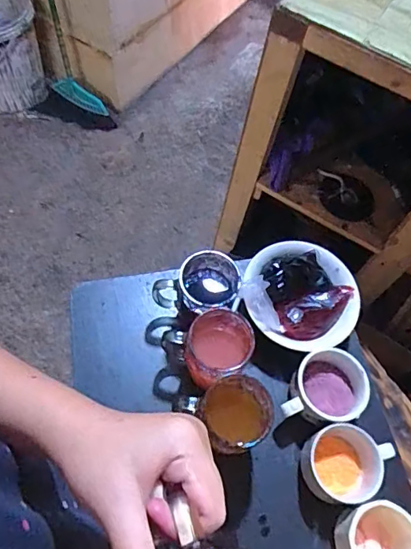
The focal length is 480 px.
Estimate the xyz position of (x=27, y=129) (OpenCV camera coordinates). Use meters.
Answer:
(-0.608, -0.494, 1.577)

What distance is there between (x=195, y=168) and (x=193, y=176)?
40 millimetres

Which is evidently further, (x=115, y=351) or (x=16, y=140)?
(x=16, y=140)

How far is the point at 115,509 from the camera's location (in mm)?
262

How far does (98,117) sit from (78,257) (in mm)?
511

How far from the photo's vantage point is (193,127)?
1.678 m

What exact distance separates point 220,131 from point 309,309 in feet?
3.806

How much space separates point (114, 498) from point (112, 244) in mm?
1227

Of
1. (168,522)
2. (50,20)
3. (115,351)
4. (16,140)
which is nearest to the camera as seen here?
(168,522)

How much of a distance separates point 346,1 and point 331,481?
1.921 feet

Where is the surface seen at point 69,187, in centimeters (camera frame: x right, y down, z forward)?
(-44.1, -28.3, 152.6)

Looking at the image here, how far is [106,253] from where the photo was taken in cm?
143.4

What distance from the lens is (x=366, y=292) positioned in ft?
2.931

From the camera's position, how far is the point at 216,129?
1675 mm

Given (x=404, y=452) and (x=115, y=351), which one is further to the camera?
(x=404, y=452)

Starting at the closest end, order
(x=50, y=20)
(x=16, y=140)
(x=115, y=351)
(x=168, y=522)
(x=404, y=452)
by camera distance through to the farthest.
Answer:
(x=168, y=522) → (x=115, y=351) → (x=404, y=452) → (x=50, y=20) → (x=16, y=140)

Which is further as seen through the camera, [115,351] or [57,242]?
[57,242]

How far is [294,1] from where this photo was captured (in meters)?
0.553

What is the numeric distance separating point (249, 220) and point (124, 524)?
87.2 cm

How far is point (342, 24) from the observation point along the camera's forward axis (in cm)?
54.5

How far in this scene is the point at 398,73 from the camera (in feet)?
1.759

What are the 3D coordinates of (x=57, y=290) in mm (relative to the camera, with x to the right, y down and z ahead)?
(-426, 42, 1390)

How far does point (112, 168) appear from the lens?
158.1 centimetres
